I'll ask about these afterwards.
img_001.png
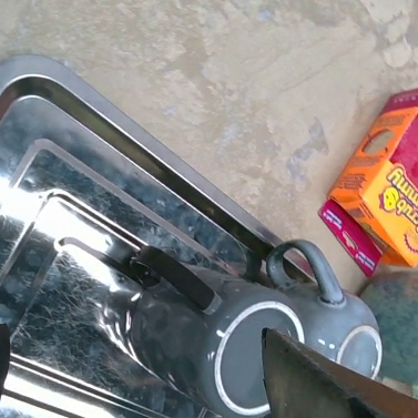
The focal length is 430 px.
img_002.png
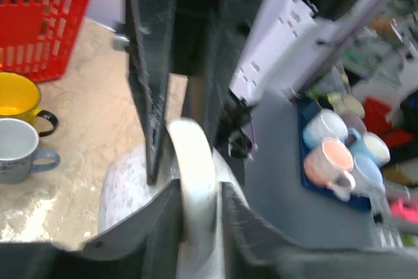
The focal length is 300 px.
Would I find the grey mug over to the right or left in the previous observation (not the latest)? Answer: right
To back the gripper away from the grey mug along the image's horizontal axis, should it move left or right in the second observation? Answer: right
